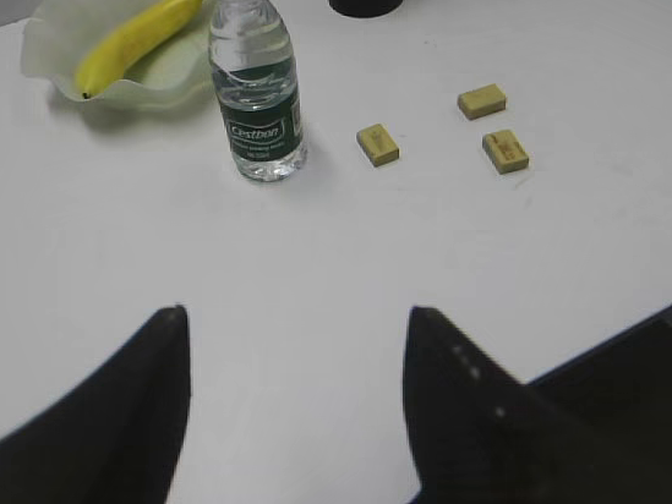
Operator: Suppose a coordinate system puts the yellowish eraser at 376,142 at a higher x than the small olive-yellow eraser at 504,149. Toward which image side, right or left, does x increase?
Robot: left
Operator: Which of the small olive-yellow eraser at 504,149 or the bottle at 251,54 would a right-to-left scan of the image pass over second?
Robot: the bottle
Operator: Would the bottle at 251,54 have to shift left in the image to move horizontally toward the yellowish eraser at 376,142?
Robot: no
